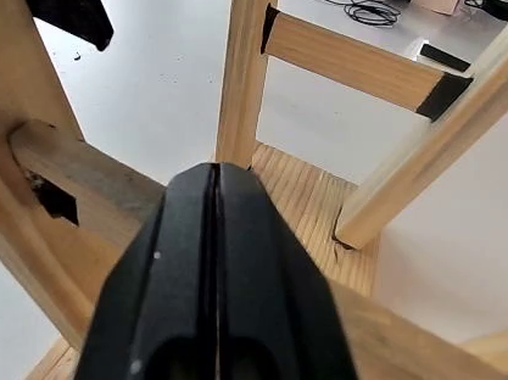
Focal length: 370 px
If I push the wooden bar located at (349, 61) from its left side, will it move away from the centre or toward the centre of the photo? away from the centre
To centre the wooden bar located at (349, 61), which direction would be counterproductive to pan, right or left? left
